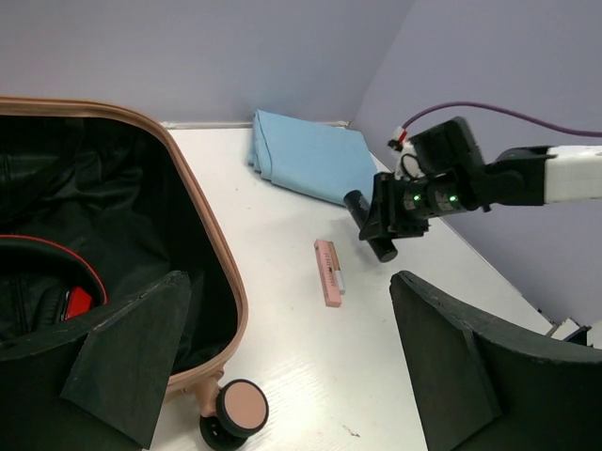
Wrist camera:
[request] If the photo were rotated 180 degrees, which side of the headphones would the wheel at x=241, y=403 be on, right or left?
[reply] left
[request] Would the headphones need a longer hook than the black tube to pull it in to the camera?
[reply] no
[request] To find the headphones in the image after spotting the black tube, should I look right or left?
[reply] left
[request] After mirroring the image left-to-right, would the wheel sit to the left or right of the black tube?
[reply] right
